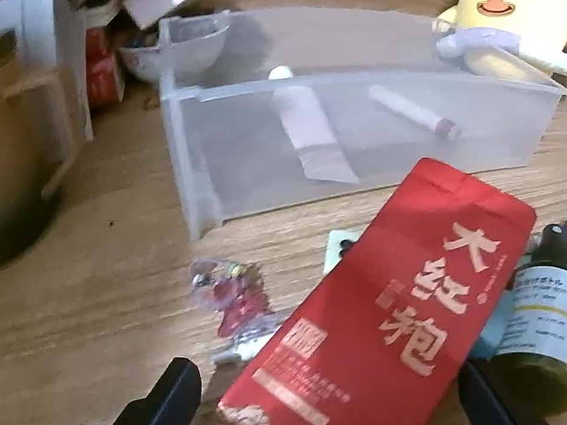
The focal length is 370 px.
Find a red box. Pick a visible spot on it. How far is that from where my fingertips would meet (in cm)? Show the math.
Where the fingertips would meet: pixel (329, 360), depth ≈ 13.1 cm
Red box: pixel (325, 415), depth ≈ 9.7 cm
Forward = object depth − fingertip depth = 9.7 − 13.1 = -3.4 cm
Right of the fingertips ≈ -0.1 cm
Down from the fingertips ≈ 0.8 cm
Total distance = √(forward² + right² + down²) = √((-3.4)² + (-0.1)² + 0.8²) = 3.5 cm
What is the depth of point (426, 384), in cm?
10.2
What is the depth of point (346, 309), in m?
0.116
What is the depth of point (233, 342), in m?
0.142
